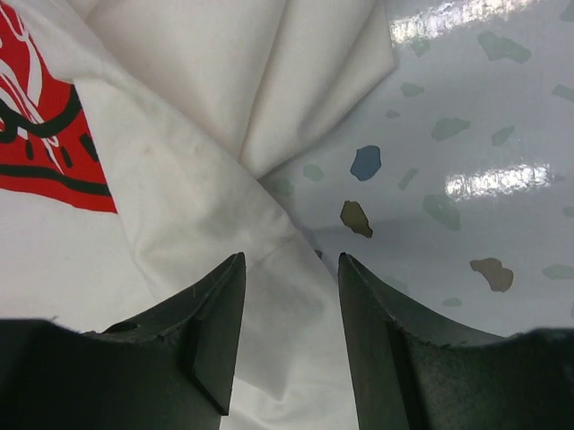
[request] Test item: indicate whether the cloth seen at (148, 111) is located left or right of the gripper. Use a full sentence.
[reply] With the gripper as reference, the cloth seen at (148, 111) sits to the left.
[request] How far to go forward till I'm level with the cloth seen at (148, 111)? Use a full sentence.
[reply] The fingertips would come level with the cloth seen at (148, 111) after a forward move of 3.6 centimetres.
